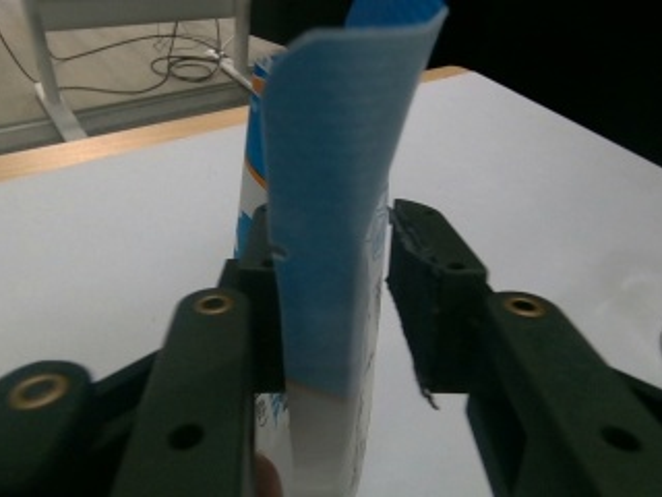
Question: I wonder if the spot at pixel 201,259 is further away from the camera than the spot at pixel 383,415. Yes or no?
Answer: Yes

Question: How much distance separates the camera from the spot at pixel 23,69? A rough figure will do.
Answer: About 160 centimeters

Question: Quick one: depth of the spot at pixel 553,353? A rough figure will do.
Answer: About 6 centimeters

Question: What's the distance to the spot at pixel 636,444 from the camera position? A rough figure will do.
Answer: About 5 centimeters

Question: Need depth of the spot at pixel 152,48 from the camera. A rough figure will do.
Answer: About 199 centimeters

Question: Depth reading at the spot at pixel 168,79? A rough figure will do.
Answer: About 180 centimeters

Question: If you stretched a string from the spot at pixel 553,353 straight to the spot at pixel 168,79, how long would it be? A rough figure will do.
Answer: About 200 centimeters

